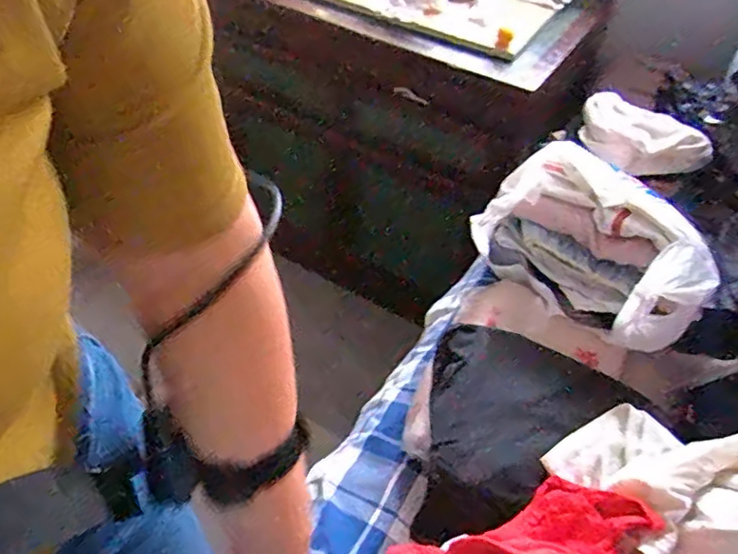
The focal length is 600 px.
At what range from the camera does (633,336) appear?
686 mm

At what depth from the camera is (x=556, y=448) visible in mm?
579

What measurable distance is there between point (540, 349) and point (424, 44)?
0.611 m

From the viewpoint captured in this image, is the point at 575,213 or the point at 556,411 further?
the point at 575,213

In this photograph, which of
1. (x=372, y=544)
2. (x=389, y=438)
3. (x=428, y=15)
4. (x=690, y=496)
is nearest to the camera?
(x=690, y=496)

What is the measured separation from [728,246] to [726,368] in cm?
21.8

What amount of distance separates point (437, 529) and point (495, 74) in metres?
0.737

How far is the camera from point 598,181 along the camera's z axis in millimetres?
713

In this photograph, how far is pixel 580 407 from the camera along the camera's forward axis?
632 mm

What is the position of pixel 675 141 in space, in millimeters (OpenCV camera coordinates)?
(469, -207, 913)

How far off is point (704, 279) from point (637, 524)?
0.288 m

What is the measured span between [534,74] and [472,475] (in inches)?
30.29

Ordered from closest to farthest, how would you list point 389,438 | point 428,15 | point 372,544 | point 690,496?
point 690,496 → point 372,544 → point 389,438 → point 428,15

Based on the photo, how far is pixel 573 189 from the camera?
28.96 inches

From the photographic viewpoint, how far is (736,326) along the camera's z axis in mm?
866

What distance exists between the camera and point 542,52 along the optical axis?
1.091 meters

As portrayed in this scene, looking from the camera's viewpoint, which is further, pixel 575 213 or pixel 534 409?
pixel 575 213

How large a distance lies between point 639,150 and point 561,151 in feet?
0.842

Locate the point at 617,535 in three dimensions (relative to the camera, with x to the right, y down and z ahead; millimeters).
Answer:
(212, 220, 510)

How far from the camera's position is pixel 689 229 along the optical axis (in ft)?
2.252

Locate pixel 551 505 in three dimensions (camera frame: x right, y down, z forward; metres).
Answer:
(0.165, 0.207, 0.543)

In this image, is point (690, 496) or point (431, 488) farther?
point (431, 488)

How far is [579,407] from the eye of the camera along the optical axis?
63.2cm
